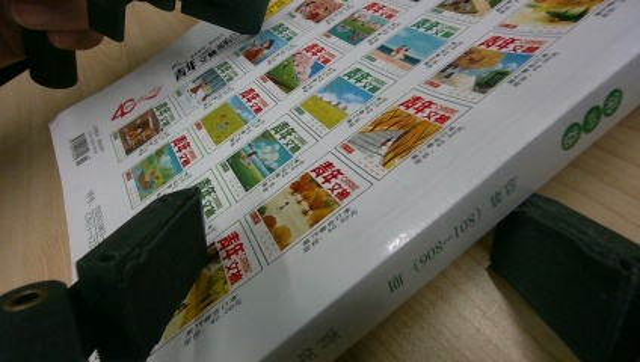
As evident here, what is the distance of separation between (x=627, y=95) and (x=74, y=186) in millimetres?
202

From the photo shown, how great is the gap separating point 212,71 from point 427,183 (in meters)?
0.133

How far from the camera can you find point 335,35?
151 mm

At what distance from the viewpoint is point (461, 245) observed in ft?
0.266

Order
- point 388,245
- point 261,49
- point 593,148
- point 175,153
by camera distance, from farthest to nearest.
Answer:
point 261,49 → point 175,153 → point 593,148 → point 388,245

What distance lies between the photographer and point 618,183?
0.315 feet

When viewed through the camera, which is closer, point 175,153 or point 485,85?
point 485,85

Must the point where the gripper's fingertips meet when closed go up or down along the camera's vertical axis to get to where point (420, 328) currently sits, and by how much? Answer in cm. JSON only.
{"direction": "down", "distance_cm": 3.3}

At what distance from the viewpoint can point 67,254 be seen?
0.497ft

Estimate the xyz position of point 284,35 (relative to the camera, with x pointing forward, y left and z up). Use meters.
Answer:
(0.166, 0.017, 0.074)

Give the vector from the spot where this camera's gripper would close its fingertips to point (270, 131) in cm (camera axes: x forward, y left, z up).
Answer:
(0.4, 2.6, 2.6)

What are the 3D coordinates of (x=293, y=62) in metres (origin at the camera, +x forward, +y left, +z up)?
(0.150, 0.011, 0.055)

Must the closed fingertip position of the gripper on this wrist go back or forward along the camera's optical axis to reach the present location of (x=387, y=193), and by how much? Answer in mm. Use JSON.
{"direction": "back", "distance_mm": 27}

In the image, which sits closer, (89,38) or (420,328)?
(420,328)

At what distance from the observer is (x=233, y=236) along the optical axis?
95 millimetres

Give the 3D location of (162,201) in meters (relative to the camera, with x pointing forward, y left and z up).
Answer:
(0.081, 0.039, -0.005)

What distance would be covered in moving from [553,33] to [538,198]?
0.053 meters

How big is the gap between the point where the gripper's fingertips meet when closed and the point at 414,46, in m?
0.064

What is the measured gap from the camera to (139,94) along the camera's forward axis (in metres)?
0.179

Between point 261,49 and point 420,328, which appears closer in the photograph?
point 420,328

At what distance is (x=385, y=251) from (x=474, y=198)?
0.96 inches

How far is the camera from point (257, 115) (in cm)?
13.2

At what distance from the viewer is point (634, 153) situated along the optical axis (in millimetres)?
99

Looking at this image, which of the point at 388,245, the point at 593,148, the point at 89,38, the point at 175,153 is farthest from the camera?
the point at 89,38

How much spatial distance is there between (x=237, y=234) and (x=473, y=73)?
8.6 centimetres

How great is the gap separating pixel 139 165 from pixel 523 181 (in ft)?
0.453

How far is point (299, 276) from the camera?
0.261 feet
